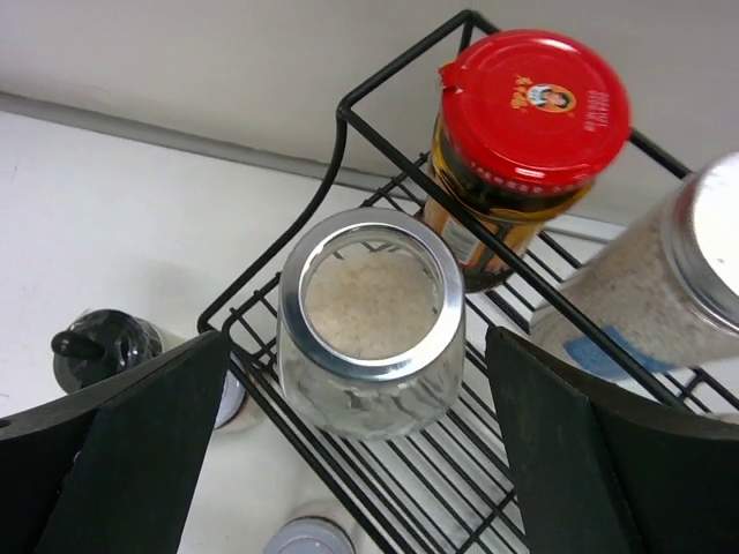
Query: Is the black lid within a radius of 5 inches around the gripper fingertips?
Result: No.
